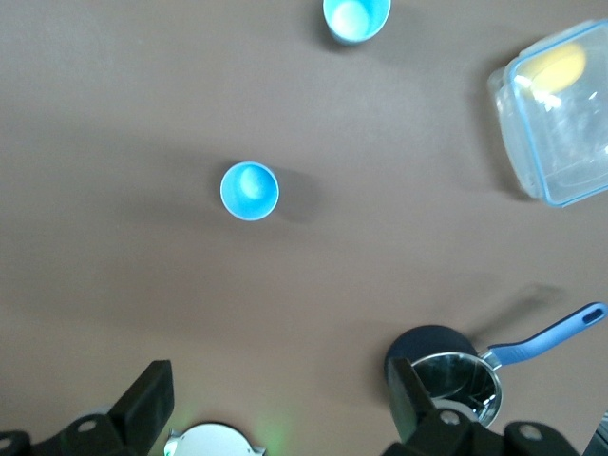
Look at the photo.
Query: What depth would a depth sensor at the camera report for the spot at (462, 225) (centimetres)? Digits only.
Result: 56.3
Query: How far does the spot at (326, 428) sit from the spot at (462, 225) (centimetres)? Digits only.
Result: 44.5
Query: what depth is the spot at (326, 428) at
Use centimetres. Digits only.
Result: 68.1
